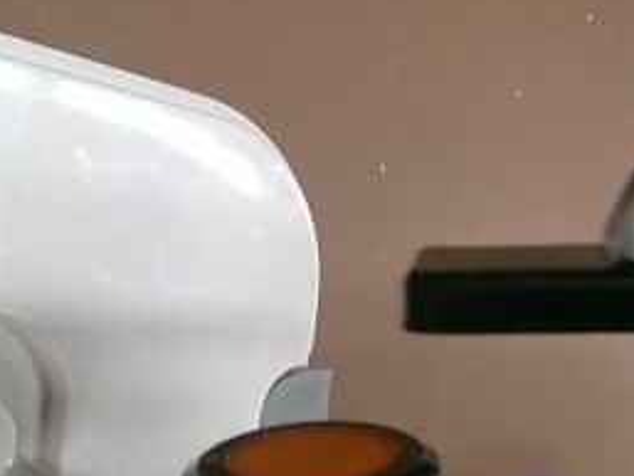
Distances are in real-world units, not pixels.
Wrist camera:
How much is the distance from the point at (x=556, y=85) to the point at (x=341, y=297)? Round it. Measured point to point, the point at (x=556, y=85) and the point at (x=341, y=297) are 29 centimeters apart.
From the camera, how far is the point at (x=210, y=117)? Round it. Relative to the camera, the point at (x=210, y=117) sits at a depth of 31 centimeters.
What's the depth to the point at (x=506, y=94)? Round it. In camera coordinates, the point at (x=506, y=94) has a depth of 69 centimeters.
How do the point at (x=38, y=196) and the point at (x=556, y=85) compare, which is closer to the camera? Out of the point at (x=38, y=196) and the point at (x=556, y=85), closest to the camera is the point at (x=38, y=196).
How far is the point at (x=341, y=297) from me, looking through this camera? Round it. The range from the camera to the point at (x=341, y=297) is 58 centimeters.
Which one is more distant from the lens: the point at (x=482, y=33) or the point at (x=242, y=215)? Between the point at (x=482, y=33) and the point at (x=242, y=215), the one lying at greater depth is the point at (x=482, y=33).
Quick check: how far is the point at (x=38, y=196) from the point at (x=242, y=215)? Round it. The estimated distance from the point at (x=242, y=215) to the point at (x=38, y=196) is 7 centimeters.
